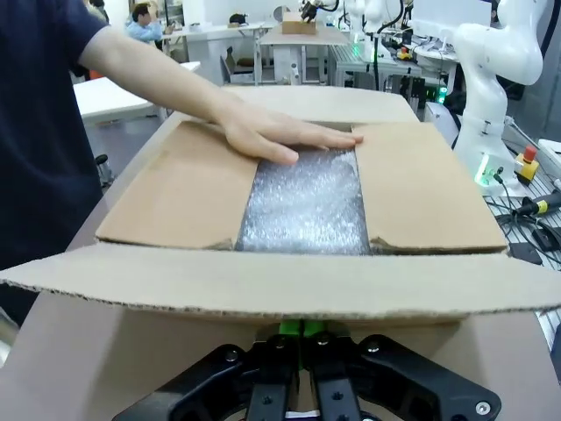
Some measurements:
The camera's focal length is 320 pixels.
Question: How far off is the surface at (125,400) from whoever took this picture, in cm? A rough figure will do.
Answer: 22 cm.

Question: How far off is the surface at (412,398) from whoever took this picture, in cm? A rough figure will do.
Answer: 8 cm.

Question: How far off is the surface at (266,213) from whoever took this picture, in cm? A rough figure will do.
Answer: 29 cm.

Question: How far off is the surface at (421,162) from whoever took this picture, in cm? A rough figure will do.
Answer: 32 cm.

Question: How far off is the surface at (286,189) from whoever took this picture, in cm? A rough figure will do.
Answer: 32 cm.

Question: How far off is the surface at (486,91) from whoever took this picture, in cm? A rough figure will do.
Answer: 59 cm.

